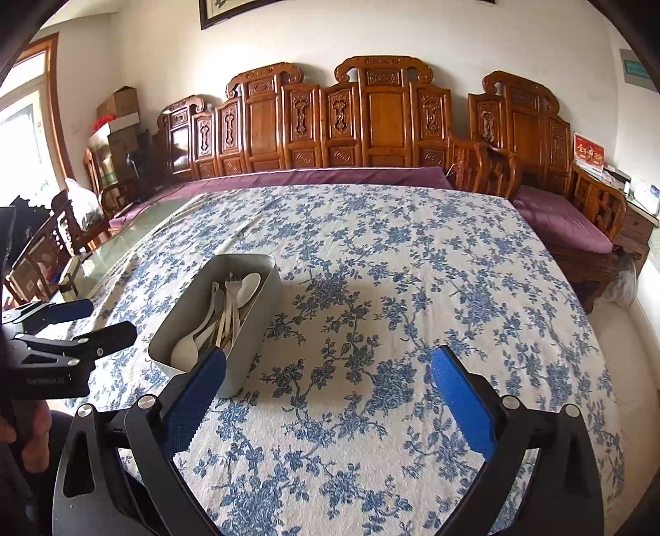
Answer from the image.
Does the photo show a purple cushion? yes
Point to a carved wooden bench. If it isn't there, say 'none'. (371, 124)
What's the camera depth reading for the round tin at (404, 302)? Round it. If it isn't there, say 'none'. none
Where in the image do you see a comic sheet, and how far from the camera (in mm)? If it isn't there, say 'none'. none
